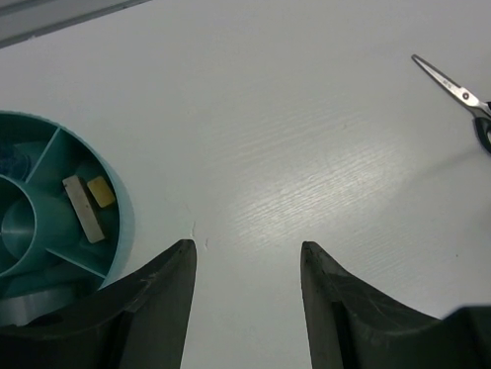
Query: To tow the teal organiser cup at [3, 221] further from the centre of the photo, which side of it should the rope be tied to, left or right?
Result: Left
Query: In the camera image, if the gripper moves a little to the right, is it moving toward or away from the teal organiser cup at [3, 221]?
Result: Away from
